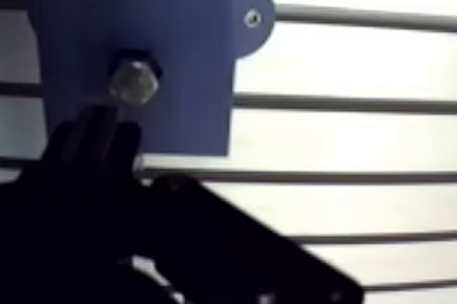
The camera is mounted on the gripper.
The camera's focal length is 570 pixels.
The metallic bolt at column 134, row 82: how wide (centimeters)?

1.7 centimeters.

